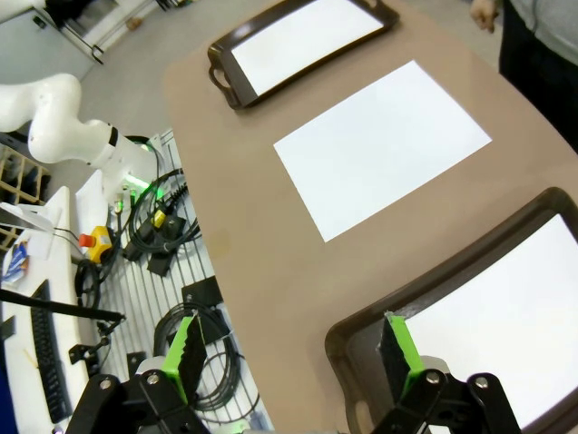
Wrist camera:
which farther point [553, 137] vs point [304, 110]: Point [304, 110].
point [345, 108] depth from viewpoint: 21.1 inches.
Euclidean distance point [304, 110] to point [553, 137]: 16.9 inches.
